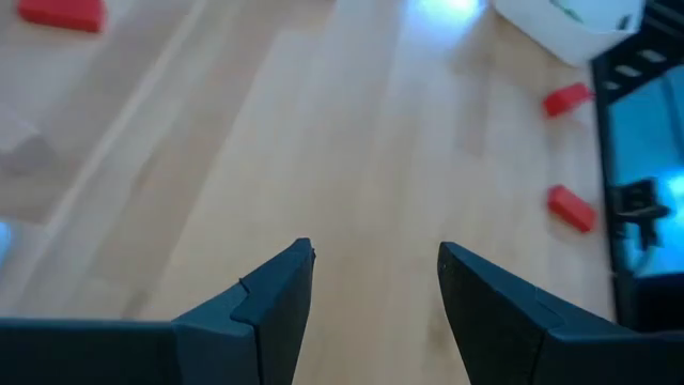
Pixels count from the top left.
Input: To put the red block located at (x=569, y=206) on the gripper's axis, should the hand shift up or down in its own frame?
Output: down
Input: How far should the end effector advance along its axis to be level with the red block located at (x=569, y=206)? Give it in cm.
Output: 29.6 cm
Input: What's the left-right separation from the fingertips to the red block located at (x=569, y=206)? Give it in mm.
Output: right: 263 mm
